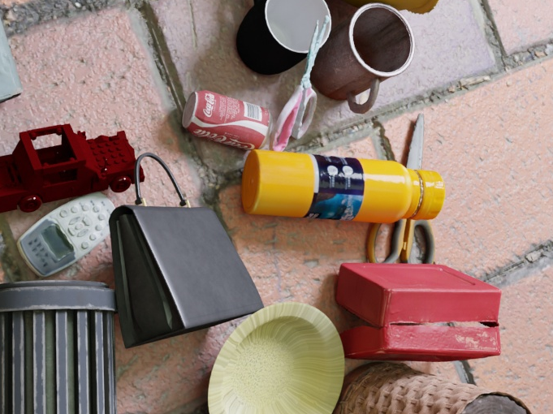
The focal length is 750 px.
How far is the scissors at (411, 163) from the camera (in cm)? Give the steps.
Opposite edges: (422, 113), (422, 262)
Real span across the line of sight ≈ 19.4 cm
Span in pixels = 262 − 113 = 149 px
Depth = focal length × real span ÷ span in pixels = 750 × 19.4 ÷ 149 = 97.7 cm
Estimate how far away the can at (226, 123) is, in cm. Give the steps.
Opposite edges: (184, 108), (268, 133)
Real span across the line of sight ≈ 10.3 cm
Span in pixels = √((268 − 184)² + (133 − 108)²) = 88 px
Depth = focal length × real span ÷ span in pixels = 750 × 10.3 ÷ 88 = 87.8 cm
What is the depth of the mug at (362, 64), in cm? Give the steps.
Opposite edges: (399, 12), (324, 95)
Real span across the line of sight ≈ 13.8 cm
Span in pixels = √((399 − 324)² + (95 − 12)²) = 112 px
Depth = focal length × real span ÷ span in pixels = 750 × 13.8 ÷ 112 = 92.4 cm
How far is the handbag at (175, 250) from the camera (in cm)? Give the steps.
Opposite edges: (146, 152), (193, 332)
Real span across the line of sight ≈ 19.6 cm
Span in pixels = √((193 − 146)² + (332 − 152)²) = 186 px
Depth = focal length × real span ÷ span in pixels = 750 × 19.6 ÷ 186 = 79.0 cm
